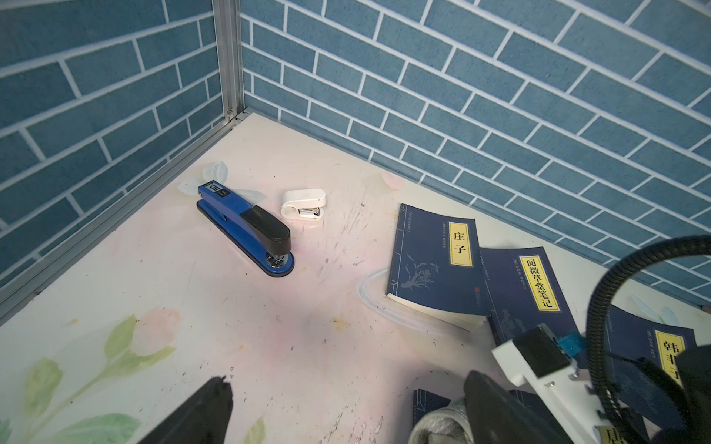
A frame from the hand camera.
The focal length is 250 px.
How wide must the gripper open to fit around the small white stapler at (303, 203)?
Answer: 4 centimetres.
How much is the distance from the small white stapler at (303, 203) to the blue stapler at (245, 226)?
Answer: 9 centimetres.
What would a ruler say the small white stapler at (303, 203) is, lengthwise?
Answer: 6 centimetres.
